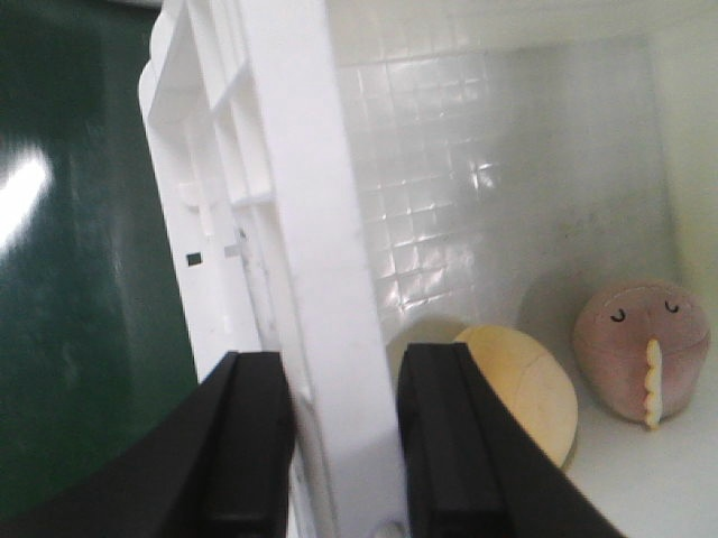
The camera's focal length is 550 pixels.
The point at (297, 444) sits 0.10 meters from the camera.
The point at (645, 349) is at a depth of 0.32 meters.
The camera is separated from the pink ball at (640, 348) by 0.32 meters.
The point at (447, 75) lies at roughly 0.36 meters from the camera.
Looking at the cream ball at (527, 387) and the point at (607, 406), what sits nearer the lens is the cream ball at (527, 387).
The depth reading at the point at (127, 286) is 0.36 meters.
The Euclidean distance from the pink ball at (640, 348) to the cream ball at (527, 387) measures 0.08 meters.
